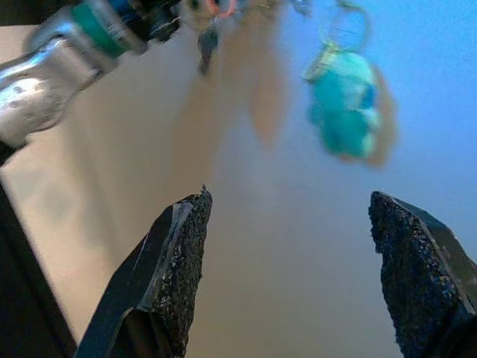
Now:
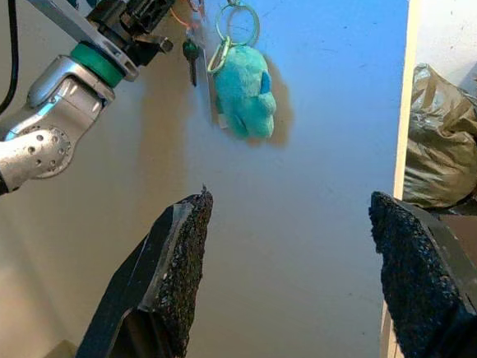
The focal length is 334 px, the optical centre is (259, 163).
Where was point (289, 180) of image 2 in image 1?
hidden
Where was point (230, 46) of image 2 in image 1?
[331, 52]
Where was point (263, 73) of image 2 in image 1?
[366, 85]
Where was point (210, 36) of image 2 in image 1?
[311, 39]
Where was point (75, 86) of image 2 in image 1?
moved
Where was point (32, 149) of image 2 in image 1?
moved
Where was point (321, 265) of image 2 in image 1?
hidden
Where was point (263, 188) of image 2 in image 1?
[351, 212]
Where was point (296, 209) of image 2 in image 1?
hidden
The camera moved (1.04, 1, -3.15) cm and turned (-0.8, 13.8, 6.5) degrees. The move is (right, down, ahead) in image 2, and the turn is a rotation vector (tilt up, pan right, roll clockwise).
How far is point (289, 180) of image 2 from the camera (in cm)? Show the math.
Match in image 1: hidden, so can't triangulate
Estimated depth ≈ 37.1 cm
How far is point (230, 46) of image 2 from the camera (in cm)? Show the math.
Match in image 1: (331, 52)
Lens distortion: small
Without the rotation = (331, 52) rotated by (0.8, -13.8, -6.5) degrees = (237, 46)
Disparity in x = 237 - 230 = 7 px, too small to triangulate
Estimated depth ≈ 34.2 cm
